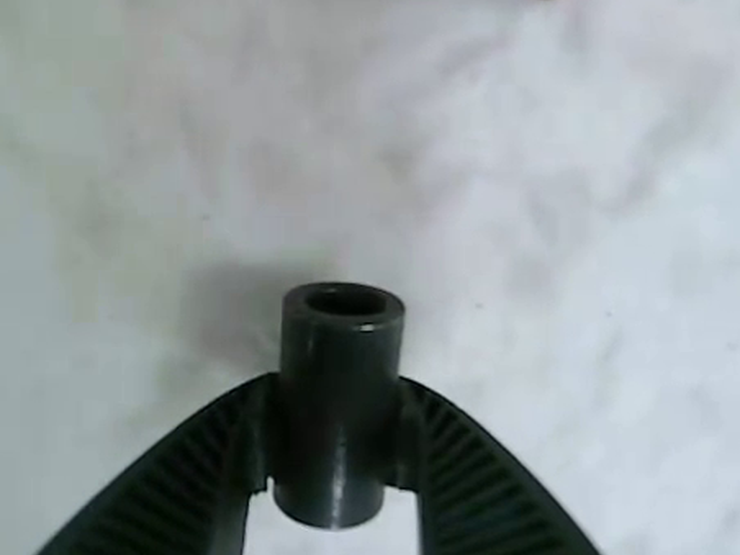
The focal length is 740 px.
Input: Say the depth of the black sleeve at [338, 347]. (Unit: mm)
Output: Around 106 mm.
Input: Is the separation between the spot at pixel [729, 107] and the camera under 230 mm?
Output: Yes.
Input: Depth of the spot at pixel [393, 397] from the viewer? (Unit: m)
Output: Around 0.113 m.
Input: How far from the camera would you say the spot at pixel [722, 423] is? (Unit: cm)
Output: Around 13.9 cm.
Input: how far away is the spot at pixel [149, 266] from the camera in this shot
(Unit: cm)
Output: Around 12.3 cm.
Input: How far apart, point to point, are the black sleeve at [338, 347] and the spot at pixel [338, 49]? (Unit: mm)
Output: Around 47 mm.
